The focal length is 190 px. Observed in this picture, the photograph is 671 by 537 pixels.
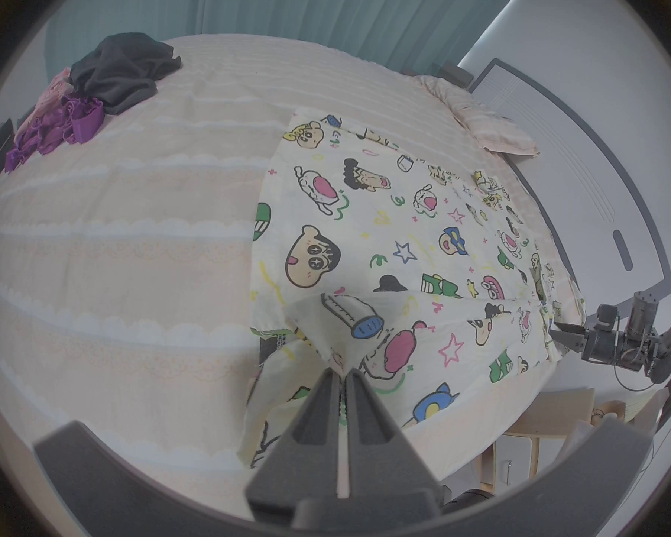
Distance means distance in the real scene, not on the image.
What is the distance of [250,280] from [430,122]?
601mm

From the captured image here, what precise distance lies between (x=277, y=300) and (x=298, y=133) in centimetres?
19.6

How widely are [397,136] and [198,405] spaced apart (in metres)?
0.421

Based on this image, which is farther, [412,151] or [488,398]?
[412,151]

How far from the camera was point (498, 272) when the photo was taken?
0.721 ft

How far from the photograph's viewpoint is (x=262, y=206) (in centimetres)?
14.8

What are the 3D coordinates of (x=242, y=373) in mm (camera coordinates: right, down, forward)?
(-56, 63, 101)

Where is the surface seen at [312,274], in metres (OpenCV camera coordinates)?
(-0.017, 0.004, 0.137)

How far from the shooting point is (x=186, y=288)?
109 mm

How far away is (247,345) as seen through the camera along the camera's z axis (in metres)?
0.109

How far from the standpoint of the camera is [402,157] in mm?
234

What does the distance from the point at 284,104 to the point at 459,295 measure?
34.3cm

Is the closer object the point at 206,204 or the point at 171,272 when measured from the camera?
the point at 171,272

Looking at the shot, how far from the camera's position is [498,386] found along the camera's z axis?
150 mm

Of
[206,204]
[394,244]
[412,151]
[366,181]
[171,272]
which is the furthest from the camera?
[412,151]

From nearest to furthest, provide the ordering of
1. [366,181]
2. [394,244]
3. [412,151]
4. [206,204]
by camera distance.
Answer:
[206,204]
[394,244]
[366,181]
[412,151]

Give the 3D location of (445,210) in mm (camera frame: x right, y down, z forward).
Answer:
(150, -80, 235)

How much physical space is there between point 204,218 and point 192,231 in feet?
0.045

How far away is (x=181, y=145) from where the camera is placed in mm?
148

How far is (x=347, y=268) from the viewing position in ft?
0.489

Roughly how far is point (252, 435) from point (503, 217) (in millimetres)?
487

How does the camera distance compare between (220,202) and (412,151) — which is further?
(412,151)

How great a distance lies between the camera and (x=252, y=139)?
0.582 ft
